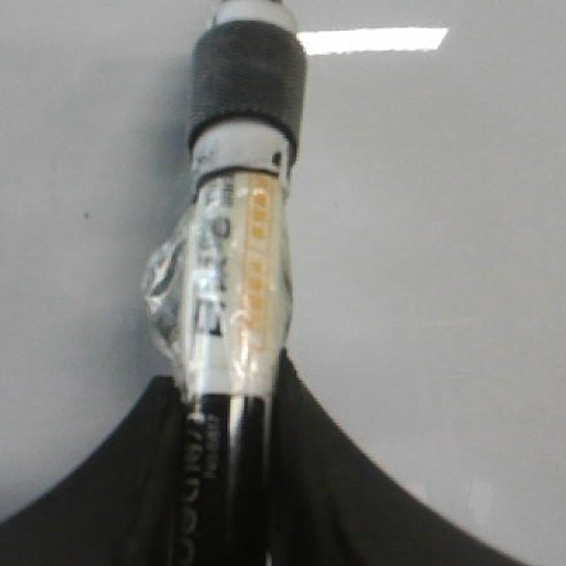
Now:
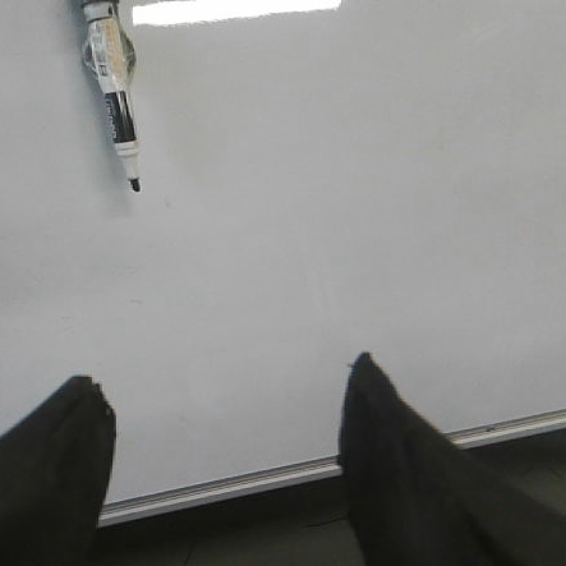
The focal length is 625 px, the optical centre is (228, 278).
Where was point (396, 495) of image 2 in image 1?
on the gripper
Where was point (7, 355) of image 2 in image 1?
out of view
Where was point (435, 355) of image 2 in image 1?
out of view
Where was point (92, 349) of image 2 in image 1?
out of view
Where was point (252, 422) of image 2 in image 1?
out of view
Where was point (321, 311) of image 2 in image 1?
out of view
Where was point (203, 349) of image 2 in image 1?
out of view
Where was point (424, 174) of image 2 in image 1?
out of view
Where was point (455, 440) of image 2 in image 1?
out of view
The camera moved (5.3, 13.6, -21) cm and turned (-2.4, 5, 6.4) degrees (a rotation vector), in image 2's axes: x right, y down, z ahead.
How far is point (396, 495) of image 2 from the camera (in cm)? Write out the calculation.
Match in image 1: it moves with the camera, so can't triangulate
Estimated depth ≈ 9.2 cm
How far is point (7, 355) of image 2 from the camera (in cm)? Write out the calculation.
Match in image 1: out of view, so can't triangulate
Estimated depth ≈ 42.1 cm
